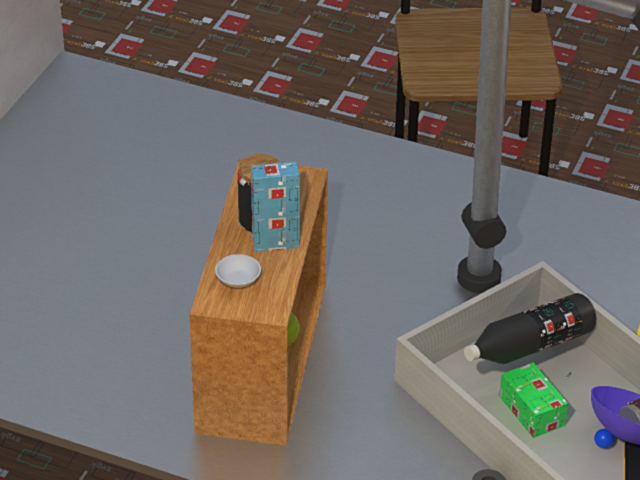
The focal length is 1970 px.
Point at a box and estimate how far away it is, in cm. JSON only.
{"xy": [275, 206], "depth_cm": 381.2}
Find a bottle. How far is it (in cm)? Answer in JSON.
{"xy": [534, 330], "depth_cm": 398.1}
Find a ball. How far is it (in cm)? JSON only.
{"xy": [603, 438], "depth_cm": 391.0}
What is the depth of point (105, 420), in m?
3.982
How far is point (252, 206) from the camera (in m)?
3.840
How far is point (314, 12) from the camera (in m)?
6.501
